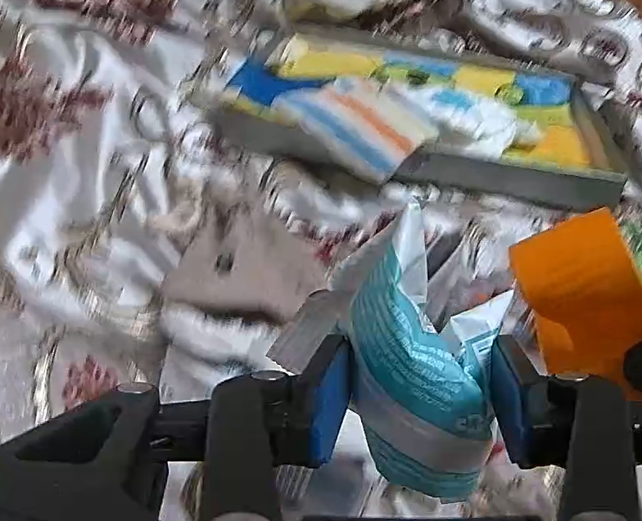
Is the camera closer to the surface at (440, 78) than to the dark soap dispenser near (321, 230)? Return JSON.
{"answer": null}
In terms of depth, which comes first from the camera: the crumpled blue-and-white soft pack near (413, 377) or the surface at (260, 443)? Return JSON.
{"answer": "surface at (260, 443)"}
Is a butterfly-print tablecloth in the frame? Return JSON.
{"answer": false}
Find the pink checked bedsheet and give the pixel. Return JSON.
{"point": null}
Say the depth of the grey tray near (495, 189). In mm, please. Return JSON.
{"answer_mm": 501}
